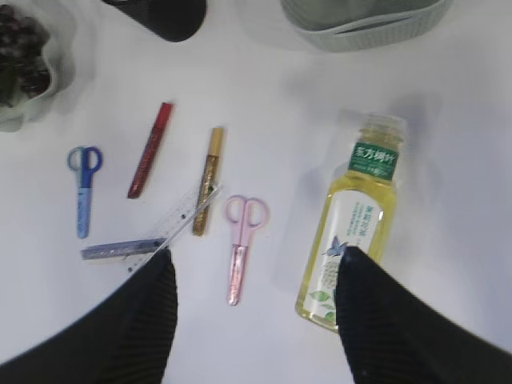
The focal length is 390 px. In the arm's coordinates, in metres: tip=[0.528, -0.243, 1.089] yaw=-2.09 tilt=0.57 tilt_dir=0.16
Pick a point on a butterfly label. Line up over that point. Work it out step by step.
Butterfly label: at (354, 215)
Going straight down, the gripper lands at: (350, 207)
Error right in the picture ≈ 0.004 m
Error up in the picture ≈ -0.007 m
Picture right, in the arm's axes = (cos(yaw), sin(yaw)) = (cos(-2.09), sin(-2.09)) = (-0.496, -0.868)
Picture up, in the arm's axes = (-sin(yaw), cos(yaw)) = (0.868, -0.496)
Move = error right * picture right + error up * picture up = 0.004 * (-0.496, -0.868) + (-0.007) * (0.868, -0.496) = (-0.008, 0.000) m
New position = tip + move = (0.528, -0.243) + (-0.008, 0.000) = (0.520, -0.243) m
Length of the move = sqrt((-0.008)^2 + 0.000^2) = 0.008 m
Already lined up (within 0.02 m)? 0.008 < 0.02, so yes
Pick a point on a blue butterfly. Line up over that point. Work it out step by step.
Blue butterfly: at (333, 251)
Going straight down, the gripper lands at: (350, 207)
Error right in the picture ≈ -0.016 m
Error up in the picture ≈ -0.039 m
Picture right, in the arm's axes = (cos(yaw), sin(yaw)) = (cos(-2.09), sin(-2.09)) = (-0.496, -0.868)
Picture up, in the arm's axes = (-sin(yaw), cos(yaw)) = (0.868, -0.496)
Move = error right * picture right + error up * picture up = -0.016 * (-0.496, -0.868) + (-0.039) * (0.868, -0.496) = (-0.026, 0.033) m
New position = tip + move = (0.528, -0.243) + (-0.026, 0.033) = (0.502, -0.210) m
Length of the move = sqrt((-0.026)^2 + 0.033^2) = 0.042 m
Already lined up (within 0.02 m)? 0.042 >= 0.02, so no
